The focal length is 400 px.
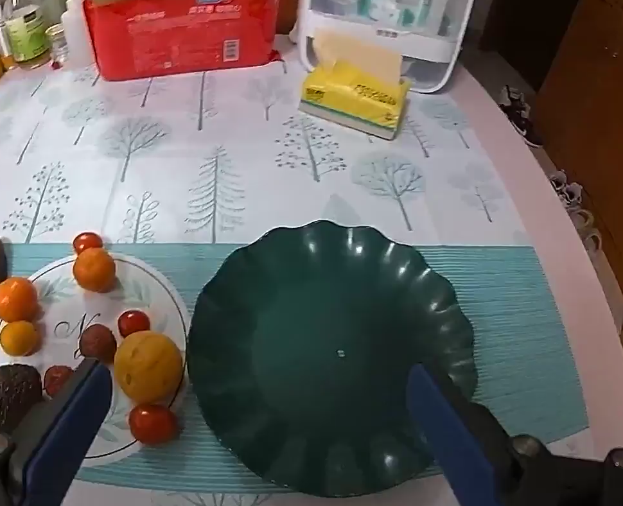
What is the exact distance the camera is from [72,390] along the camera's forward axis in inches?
3.34

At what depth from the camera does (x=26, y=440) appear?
0.212 feet

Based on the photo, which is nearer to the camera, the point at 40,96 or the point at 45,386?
the point at 45,386

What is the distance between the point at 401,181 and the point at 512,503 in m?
0.43

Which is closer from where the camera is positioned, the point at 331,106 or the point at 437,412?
the point at 437,412

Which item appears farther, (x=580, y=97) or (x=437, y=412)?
(x=580, y=97)

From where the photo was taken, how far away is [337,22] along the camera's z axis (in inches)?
19.20

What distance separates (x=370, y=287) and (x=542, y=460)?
291 millimetres

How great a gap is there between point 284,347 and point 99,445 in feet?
0.57

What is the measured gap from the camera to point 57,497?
6.5 cm

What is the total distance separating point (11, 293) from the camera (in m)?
0.27

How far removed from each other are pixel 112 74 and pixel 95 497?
1.870 ft

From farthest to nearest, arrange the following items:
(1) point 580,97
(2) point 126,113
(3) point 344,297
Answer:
(1) point 580,97 → (2) point 126,113 → (3) point 344,297

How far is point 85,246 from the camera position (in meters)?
0.33

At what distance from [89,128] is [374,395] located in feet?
1.56

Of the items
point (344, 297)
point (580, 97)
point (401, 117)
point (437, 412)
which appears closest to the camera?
point (437, 412)

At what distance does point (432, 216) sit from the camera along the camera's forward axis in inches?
17.32

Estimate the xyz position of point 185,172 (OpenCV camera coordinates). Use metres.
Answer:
(-0.142, -0.092, 0.424)

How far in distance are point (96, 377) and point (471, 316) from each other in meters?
0.35

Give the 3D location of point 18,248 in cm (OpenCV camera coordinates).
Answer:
(-30.9, -0.4, 33.2)

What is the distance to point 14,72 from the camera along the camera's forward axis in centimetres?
53.4

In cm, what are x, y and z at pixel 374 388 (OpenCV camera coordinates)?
(5.3, 11.0, 30.5)

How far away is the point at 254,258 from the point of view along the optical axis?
13.67 inches
